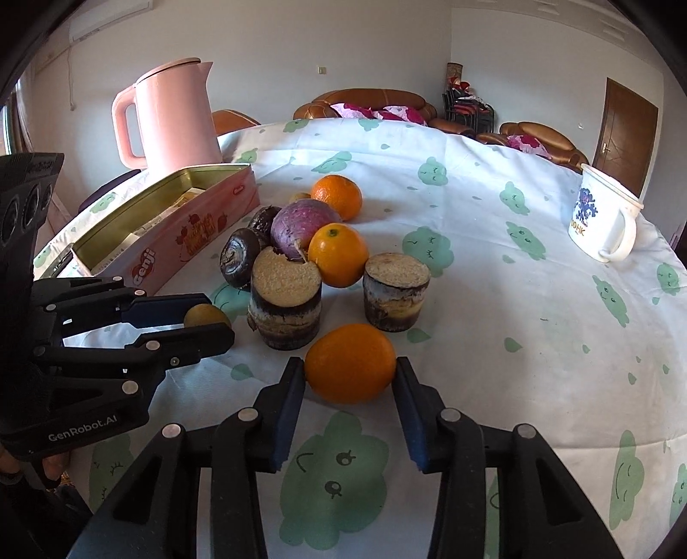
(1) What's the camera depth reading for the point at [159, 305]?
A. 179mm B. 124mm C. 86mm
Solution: B.
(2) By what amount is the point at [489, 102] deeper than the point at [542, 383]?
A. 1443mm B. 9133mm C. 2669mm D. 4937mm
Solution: C.
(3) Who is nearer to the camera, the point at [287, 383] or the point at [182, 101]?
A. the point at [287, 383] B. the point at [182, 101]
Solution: A.
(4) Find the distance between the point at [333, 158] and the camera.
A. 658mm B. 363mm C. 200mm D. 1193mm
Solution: B.
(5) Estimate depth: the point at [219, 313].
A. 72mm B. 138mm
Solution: B.
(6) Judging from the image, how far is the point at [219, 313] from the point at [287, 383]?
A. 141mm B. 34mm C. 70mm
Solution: C.
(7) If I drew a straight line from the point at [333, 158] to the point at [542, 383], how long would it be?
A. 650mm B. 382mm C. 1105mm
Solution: B.
